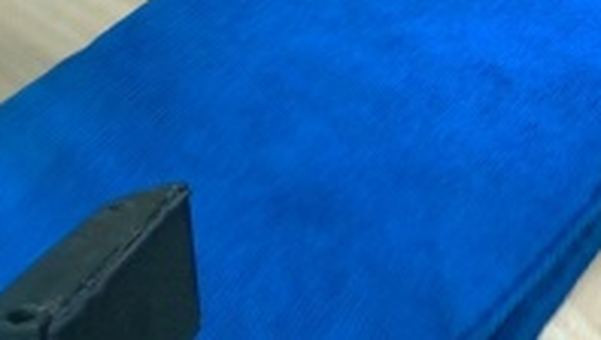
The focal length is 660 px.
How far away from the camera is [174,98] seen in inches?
7.63

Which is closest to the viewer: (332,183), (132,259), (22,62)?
(132,259)

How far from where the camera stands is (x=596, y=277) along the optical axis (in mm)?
142

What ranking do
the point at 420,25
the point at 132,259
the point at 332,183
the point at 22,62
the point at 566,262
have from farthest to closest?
the point at 22,62
the point at 420,25
the point at 332,183
the point at 566,262
the point at 132,259

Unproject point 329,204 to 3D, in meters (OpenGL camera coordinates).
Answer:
(0.008, -0.009, -0.165)

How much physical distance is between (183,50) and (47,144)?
4.6cm

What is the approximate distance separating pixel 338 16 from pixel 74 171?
87 mm

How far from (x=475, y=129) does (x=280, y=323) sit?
2.76 inches

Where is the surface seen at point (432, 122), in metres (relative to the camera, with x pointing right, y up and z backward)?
(0.036, 0.013, -0.174)

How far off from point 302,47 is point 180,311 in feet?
0.388

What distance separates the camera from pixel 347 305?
0.489ft

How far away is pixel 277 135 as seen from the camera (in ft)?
0.595

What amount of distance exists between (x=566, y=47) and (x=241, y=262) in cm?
10.7

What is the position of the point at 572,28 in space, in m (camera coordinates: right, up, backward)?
(0.079, 0.041, -0.182)

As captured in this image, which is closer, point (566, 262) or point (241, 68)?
point (566, 262)

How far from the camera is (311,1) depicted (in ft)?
0.681

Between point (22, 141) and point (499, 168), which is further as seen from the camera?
point (22, 141)

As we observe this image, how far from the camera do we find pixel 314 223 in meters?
0.163

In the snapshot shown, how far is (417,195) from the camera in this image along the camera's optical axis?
0.161 m

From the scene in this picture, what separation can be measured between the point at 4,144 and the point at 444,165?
120 millimetres

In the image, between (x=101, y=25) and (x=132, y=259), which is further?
(x=101, y=25)

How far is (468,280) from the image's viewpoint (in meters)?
0.146

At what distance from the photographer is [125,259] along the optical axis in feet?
0.265
